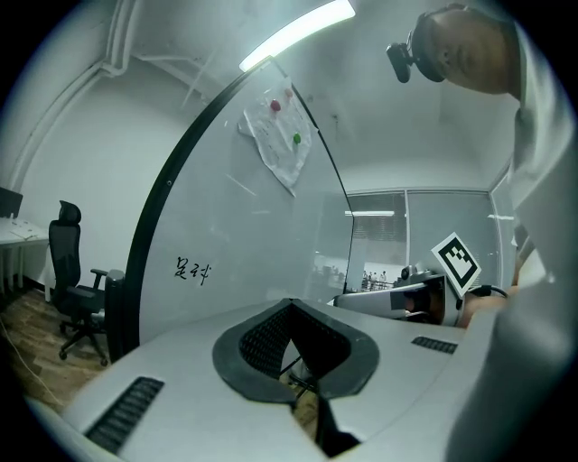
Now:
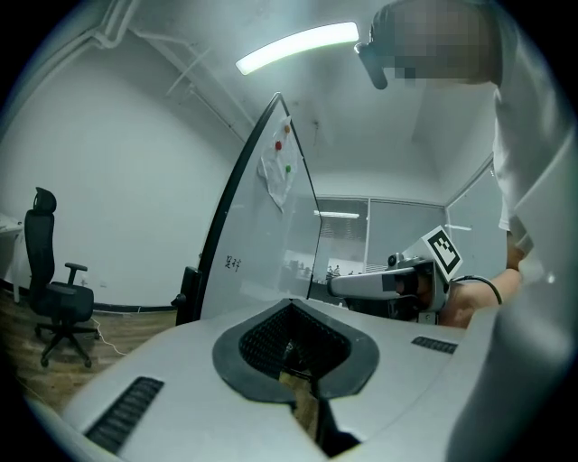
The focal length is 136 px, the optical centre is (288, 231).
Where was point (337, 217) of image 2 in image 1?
[371, 216]
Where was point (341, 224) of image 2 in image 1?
[376, 222]
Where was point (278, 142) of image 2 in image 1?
[275, 101]
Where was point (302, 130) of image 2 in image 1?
[321, 126]
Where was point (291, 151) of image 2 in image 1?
[299, 119]
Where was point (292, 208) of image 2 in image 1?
[310, 194]
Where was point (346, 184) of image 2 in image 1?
[377, 177]
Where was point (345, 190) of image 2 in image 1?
[376, 184]
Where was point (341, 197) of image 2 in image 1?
[373, 191]
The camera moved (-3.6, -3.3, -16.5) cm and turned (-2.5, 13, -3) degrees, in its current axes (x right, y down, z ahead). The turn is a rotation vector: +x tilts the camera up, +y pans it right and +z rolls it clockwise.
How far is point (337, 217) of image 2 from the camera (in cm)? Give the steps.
Same point in image 1: (371, 216)
Lens distortion: too large to triangulate
Depth ≈ 202.9 cm
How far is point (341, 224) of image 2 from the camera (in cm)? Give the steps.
Same point in image 1: (376, 222)
Lens distortion: too large to triangulate
Depth ≈ 197.6 cm
